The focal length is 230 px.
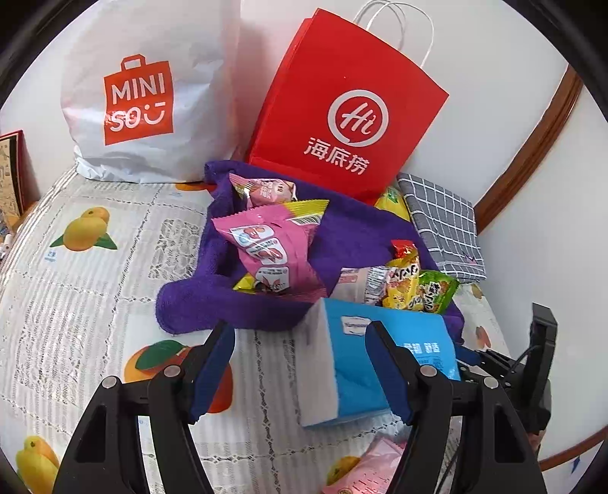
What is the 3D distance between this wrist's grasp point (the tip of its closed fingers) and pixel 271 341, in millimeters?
69

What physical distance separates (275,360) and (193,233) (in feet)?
0.490

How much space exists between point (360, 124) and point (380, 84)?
0.213 feet

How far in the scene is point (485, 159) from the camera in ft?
1.430

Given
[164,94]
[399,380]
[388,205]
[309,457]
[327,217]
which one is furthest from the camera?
[388,205]

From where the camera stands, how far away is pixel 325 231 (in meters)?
0.318

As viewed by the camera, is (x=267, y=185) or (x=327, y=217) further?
(x=327, y=217)

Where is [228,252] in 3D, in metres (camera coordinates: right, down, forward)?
(-0.058, -0.009, 0.184)

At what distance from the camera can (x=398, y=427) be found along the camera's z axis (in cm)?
17.1

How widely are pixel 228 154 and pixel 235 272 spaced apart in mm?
188

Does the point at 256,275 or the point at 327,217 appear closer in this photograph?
the point at 256,275

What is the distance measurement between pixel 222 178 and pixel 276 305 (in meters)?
0.179

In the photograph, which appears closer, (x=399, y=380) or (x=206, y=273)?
(x=399, y=380)

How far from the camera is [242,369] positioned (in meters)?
0.162

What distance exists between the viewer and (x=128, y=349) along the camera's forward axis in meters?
0.129

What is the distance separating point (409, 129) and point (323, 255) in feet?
0.742

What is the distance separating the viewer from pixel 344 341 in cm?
14.6

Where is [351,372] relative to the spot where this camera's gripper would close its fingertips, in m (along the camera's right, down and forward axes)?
(0.033, 0.033, 0.002)

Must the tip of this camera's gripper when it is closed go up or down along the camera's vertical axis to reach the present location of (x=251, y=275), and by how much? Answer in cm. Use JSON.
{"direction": "up", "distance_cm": 2.6}

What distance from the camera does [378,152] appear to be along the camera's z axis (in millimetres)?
299

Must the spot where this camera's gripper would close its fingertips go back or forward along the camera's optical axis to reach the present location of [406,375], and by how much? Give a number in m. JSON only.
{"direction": "back", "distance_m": 0.060}

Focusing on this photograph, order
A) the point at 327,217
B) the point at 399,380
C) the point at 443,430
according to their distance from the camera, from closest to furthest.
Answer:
the point at 443,430, the point at 399,380, the point at 327,217

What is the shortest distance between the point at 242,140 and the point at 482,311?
60.1 cm

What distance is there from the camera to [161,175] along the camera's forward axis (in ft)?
0.801

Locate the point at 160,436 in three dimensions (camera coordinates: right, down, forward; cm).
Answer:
(-3.8, 4.7, 4.2)

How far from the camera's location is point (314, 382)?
14.6 centimetres

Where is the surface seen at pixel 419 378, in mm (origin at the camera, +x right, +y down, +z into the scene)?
(42, 41, 68)
